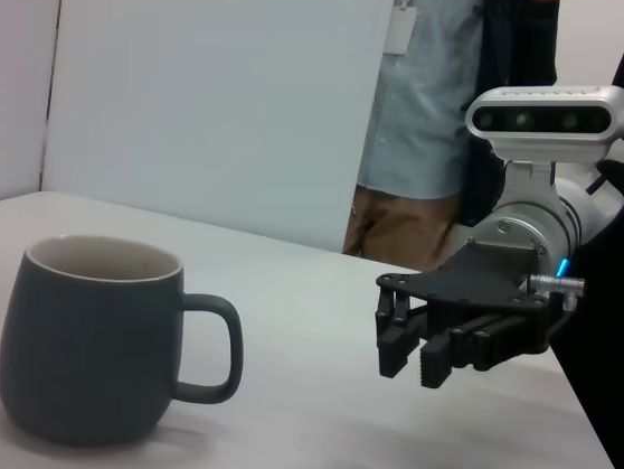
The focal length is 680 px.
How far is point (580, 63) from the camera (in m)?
1.643
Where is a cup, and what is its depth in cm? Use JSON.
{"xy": [90, 343], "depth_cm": 34.4}
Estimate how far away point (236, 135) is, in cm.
86.2
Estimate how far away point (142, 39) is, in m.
0.862
